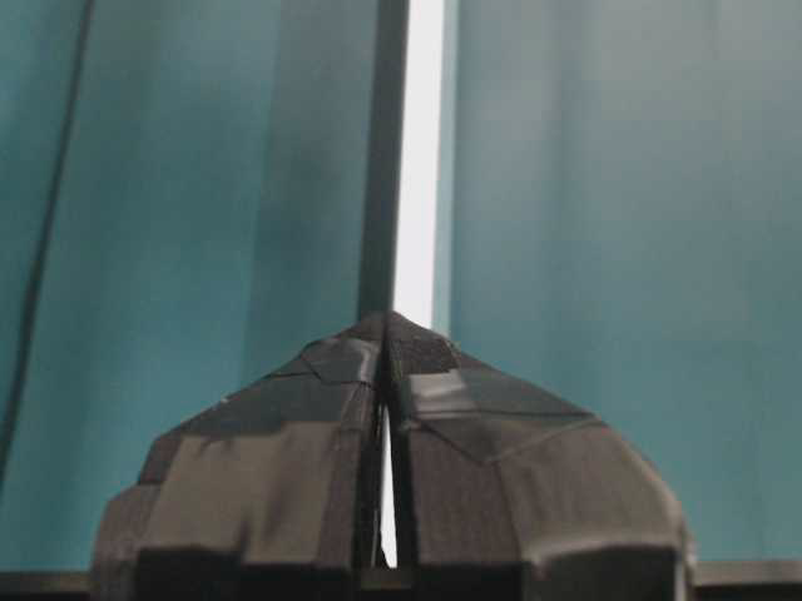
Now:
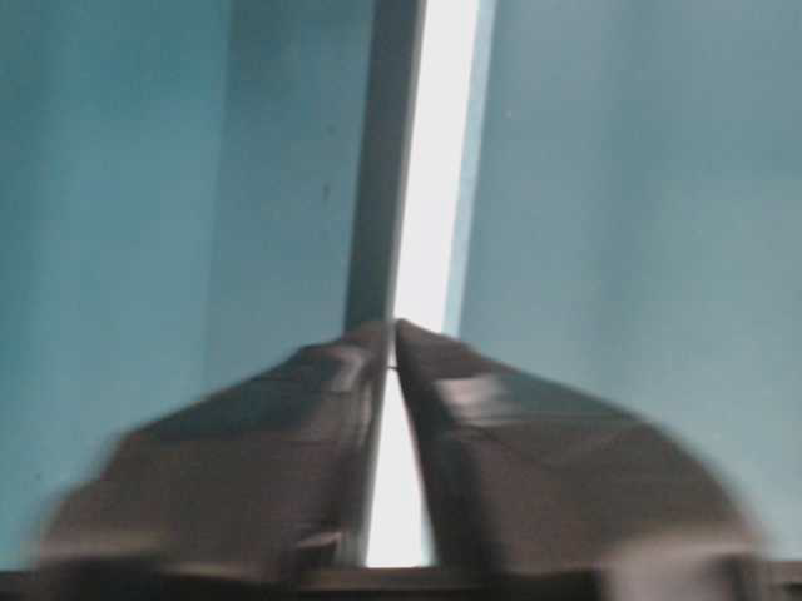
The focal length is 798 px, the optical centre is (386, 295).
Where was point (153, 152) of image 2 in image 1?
[189, 337]
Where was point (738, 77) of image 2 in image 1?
[647, 265]
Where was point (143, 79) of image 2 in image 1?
[184, 283]
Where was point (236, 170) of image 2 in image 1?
[255, 349]
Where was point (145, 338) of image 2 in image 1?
hidden
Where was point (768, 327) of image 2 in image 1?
[711, 462]
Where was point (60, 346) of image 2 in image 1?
[98, 502]
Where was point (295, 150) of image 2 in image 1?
[303, 332]
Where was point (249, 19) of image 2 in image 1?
[268, 238]
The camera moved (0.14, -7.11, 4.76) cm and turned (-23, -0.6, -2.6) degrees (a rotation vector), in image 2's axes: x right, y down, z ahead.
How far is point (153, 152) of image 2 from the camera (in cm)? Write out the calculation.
Same point in image 1: (189, 337)
Lens distortion: small
With the camera's turn undone = (189, 337) rotated by (23, 0.6, 2.6) degrees = (191, -5)
Shift in y = -5 − 152 = -157 px
Pixels from centre = -5 − 295 = -300 px
Depth = (focal length × move down − pixels from centre × move ahead) ÷ shift = (798 × (-7.11) − (-300) × 4.76) ÷ (-157) = (-5673.78 − (-1428)) ÷ (-157) = -4245.78 ÷ (-157) = 27.0 cm
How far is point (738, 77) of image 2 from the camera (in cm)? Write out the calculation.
Same point in image 1: (647, 265)
Lens distortion: small
With the camera's turn undone = (647, 265) rotated by (23, 0.6, 2.6) degrees = (692, -66)
Shift in y = -66 − 77 = -143 px
Pixels from centre = -66 − 295 = -361 px
Depth = (focal length × move down − pixels from centre × move ahead) ÷ shift = (798 × (-7.11) − (-361) × 4.76) ÷ (-143) = (-5673.78 − (-1718.36)) ÷ (-143) = -3955.42 ÷ (-143) = 27.7 cm
